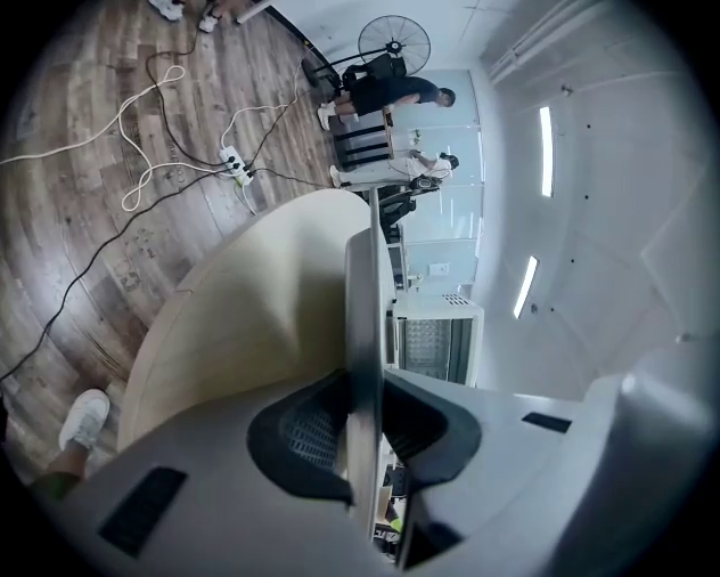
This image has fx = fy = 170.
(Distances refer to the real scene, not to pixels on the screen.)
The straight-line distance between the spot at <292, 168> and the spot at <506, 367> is 4.82 m.
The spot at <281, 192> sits 1.08 m from the camera.
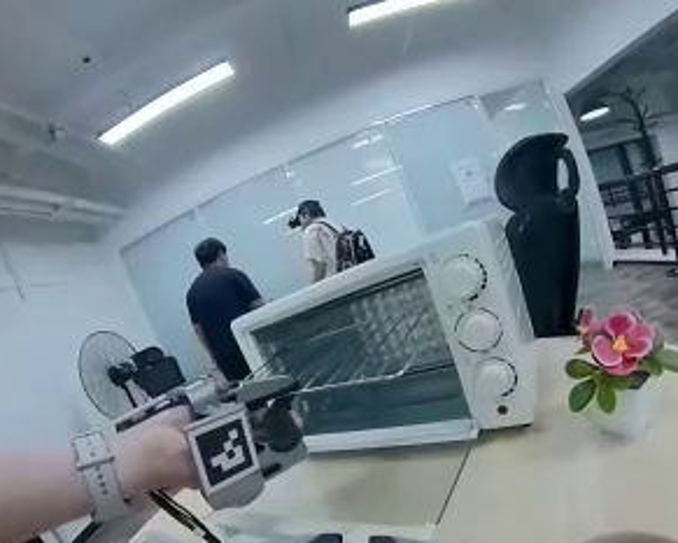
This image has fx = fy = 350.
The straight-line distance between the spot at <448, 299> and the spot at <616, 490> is 0.26 m.
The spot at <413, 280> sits 0.44 m from the camera.
